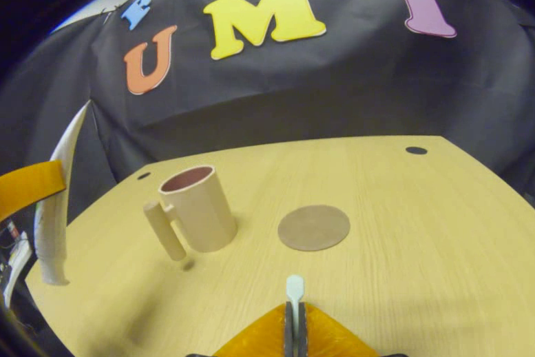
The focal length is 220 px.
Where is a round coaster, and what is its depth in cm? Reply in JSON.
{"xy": [314, 227], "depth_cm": 27.9}
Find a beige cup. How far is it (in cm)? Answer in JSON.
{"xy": [195, 206], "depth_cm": 22.0}
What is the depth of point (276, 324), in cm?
11.4
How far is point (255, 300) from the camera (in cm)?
19.0
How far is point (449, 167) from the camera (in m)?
0.374
